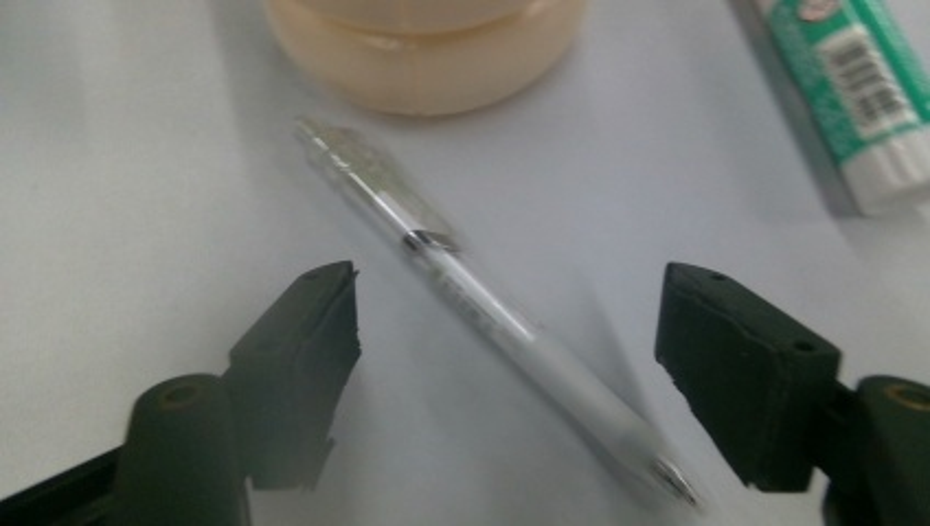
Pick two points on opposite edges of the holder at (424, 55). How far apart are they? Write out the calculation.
Real size: about 8.2 cm
Opposite edges: (290, 58), (558, 58)
Apparent size = 558 - 290 = 268 px
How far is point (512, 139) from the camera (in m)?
0.149
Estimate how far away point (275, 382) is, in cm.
6.4
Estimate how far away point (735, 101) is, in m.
0.152
